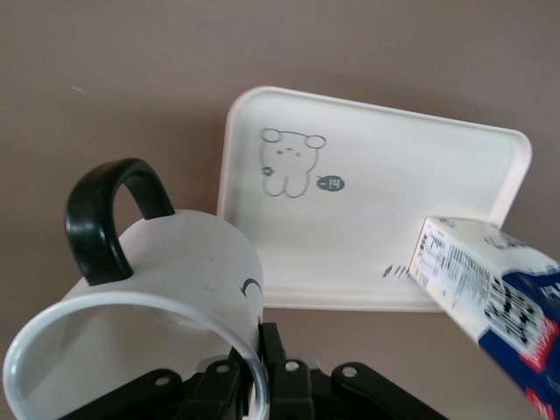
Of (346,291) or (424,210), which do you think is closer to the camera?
(424,210)

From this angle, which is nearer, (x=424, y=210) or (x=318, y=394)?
(x=318, y=394)

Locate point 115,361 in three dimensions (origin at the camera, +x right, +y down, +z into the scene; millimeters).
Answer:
(-84, 74, 169)

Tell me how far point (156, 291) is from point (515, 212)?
0.410 meters

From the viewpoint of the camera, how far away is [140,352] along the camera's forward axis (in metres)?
0.186

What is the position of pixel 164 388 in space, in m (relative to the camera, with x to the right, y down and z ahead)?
(-0.037, 0.055, 0.106)

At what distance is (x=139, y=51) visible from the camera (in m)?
0.258

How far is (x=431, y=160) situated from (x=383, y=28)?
132 mm

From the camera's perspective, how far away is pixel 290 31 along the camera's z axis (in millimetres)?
270

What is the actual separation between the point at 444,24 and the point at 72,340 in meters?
0.347

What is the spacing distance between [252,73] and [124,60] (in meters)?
0.099

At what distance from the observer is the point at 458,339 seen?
448 millimetres

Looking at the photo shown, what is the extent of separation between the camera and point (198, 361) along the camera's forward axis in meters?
0.201

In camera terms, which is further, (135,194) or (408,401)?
(135,194)

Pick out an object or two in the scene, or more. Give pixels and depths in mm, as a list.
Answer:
- glossy white cup (167, 290): 112 mm

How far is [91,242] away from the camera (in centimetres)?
10.4

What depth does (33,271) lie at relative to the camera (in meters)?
0.313

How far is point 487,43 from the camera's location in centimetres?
29.9
